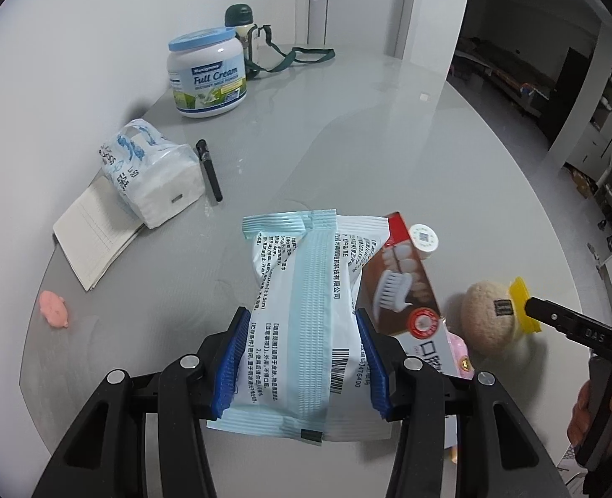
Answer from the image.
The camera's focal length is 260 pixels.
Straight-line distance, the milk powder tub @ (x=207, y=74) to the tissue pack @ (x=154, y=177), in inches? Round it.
9
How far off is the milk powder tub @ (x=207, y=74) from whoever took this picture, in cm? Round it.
33
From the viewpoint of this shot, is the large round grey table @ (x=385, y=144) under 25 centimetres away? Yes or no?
no
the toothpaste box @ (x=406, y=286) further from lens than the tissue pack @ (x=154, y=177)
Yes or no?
no
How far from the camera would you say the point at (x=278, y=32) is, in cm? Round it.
136
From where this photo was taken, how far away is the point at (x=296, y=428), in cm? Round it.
8
